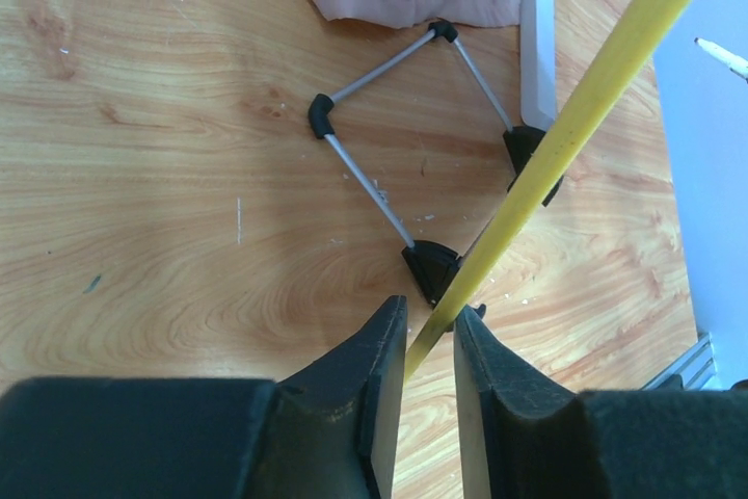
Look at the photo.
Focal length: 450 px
What's the z-distance of the white marker near 738,64 from the camera? -> ~0.323 meters
For alignment with the white marker near 738,64, is a left correction of the hand required? -> no
